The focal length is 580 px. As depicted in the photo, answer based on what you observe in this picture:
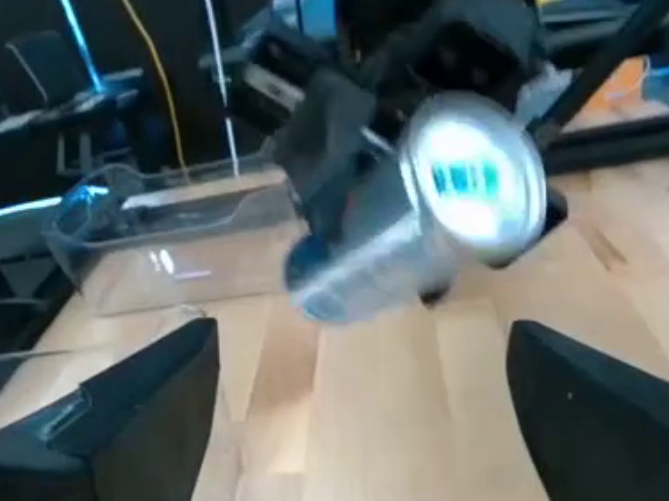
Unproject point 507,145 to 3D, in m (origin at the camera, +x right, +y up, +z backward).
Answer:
(0.057, 0.035, -0.195)

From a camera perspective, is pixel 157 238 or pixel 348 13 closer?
pixel 348 13

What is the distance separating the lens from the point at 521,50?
258 mm

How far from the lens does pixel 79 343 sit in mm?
543

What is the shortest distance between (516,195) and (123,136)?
238.8 cm

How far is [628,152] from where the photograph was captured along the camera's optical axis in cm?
64.3

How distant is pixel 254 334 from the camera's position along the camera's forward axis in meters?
0.503

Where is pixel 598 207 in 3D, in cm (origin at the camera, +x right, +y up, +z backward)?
(25.4, 4.1, -57.6)

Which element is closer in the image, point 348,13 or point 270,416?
point 348,13

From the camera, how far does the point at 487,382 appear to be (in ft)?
1.318

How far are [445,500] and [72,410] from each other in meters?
0.303

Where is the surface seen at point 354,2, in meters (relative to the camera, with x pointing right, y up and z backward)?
(0.010, 0.134, -0.312)

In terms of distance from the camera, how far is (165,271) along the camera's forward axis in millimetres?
630

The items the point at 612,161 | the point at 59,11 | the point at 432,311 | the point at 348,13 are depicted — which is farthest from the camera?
the point at 59,11

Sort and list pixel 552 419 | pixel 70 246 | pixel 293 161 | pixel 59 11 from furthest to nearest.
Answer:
pixel 59 11 → pixel 70 246 → pixel 293 161 → pixel 552 419

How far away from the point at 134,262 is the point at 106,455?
0.597 m

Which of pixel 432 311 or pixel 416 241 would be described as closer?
pixel 416 241

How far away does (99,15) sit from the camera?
2.665 meters

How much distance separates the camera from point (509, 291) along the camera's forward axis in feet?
1.593

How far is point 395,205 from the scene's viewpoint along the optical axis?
0.651 ft

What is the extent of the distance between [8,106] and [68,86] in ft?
2.164

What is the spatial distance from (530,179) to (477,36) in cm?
9.2

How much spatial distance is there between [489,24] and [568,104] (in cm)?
41.3
